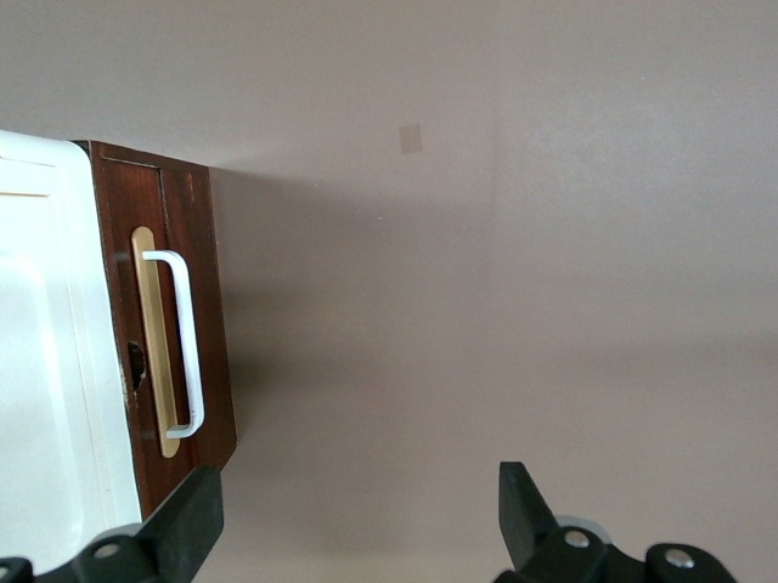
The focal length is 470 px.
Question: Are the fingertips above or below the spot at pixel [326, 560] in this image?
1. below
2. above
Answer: 2

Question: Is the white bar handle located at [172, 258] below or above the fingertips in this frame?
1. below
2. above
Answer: 2

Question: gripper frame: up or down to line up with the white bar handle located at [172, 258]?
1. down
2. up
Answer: 2

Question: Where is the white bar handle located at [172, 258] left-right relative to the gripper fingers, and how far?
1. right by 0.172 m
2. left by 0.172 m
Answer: 2

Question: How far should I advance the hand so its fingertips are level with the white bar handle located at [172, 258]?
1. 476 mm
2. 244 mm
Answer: 2

